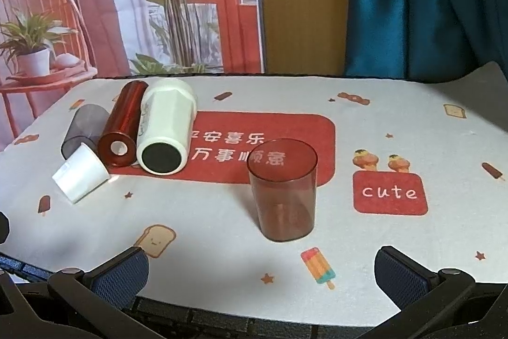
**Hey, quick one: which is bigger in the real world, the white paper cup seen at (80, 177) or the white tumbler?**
white tumbler

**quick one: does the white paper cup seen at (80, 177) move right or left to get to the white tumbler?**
right

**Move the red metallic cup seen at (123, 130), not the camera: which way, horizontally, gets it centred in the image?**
right

